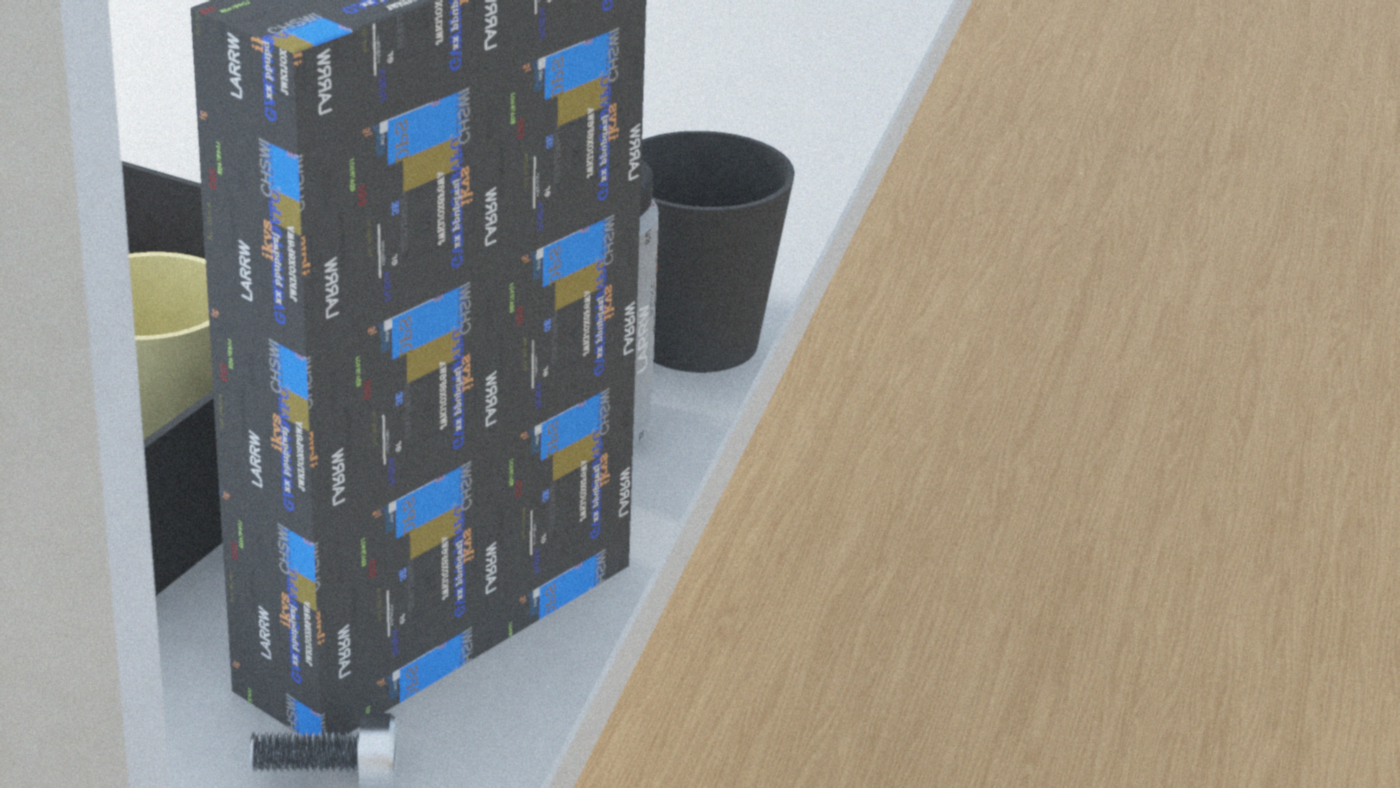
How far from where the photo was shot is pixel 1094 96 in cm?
312.0

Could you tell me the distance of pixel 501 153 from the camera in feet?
3.358

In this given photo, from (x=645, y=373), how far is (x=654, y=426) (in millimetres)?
46

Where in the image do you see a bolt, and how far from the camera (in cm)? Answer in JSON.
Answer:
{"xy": [334, 751], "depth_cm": 104.5}

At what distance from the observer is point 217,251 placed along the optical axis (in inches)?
39.18

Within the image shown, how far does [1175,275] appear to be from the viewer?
9.009 ft

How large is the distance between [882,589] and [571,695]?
115.1 centimetres

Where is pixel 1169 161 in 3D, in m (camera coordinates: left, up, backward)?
(-0.517, 0.256, -2.978)

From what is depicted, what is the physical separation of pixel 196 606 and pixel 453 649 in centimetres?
12.1

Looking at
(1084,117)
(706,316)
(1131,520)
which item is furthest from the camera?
(1084,117)

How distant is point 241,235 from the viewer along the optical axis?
981 mm

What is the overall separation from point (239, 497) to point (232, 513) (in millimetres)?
11

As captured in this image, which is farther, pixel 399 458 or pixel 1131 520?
pixel 1131 520

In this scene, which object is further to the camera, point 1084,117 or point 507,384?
point 1084,117

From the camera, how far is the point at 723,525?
91.24 inches

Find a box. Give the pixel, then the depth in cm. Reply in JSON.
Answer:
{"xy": [415, 329], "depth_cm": 102.3}

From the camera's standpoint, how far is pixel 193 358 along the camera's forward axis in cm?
120.0

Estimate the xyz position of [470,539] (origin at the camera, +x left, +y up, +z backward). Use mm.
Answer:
(93, -59, -1097)

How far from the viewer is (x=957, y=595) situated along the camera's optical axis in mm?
2241
